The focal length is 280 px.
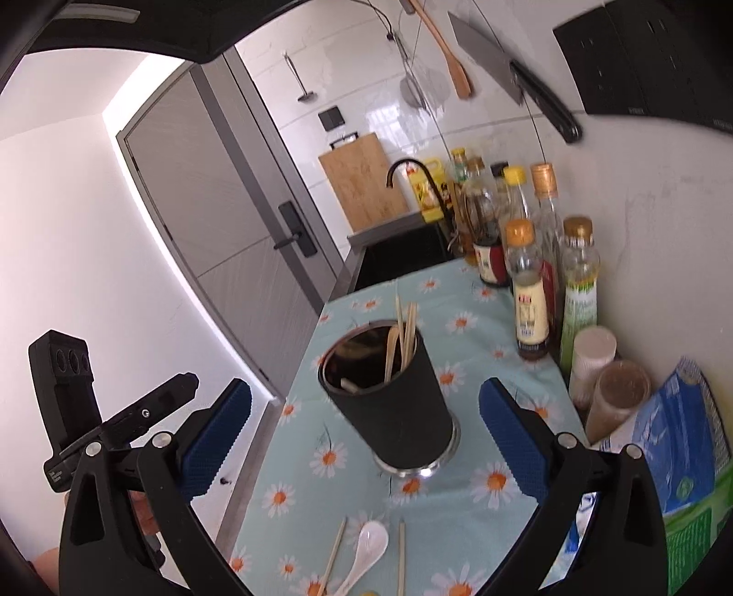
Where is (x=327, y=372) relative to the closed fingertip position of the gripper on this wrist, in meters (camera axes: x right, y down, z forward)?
(-0.038, 0.033, 0.152)

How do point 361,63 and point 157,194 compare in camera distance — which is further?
point 157,194

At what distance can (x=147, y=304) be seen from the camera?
1195mm

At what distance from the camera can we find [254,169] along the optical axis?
1105 millimetres

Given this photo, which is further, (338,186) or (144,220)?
(144,220)

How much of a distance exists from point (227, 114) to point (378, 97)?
2.256ft

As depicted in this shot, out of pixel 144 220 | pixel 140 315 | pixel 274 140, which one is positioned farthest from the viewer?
pixel 144 220

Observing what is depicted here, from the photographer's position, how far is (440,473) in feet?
0.918

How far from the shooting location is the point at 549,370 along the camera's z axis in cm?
31.8

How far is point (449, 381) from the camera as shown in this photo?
39.7 centimetres

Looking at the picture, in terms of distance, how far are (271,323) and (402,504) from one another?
142.0cm

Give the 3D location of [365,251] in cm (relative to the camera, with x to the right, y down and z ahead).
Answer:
(0.8, -20.8, 109.2)

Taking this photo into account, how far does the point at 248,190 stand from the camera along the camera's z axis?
116.0 cm

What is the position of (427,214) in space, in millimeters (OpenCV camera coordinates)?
(256, -358, 1062)

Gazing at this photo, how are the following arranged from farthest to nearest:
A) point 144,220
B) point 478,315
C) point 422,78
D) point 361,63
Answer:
1. point 144,220
2. point 361,63
3. point 422,78
4. point 478,315

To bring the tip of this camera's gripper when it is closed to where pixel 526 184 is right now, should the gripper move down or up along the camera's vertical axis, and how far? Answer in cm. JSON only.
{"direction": "up", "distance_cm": 20.6}

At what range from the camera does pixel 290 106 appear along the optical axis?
36.59 inches

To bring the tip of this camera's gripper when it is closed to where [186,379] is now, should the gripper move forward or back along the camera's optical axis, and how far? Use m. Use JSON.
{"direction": "forward", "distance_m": 0.022}

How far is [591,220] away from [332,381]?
0.316 metres

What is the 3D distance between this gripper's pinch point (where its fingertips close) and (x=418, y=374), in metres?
0.125

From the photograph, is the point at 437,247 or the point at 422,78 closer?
the point at 422,78

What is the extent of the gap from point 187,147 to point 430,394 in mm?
1511

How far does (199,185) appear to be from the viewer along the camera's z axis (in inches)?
45.45

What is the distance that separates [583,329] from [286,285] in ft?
4.405

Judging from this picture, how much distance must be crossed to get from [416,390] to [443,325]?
0.294 meters

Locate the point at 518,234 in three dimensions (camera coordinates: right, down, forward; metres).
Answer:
(0.173, -0.077, 0.273)

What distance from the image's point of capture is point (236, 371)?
1690mm
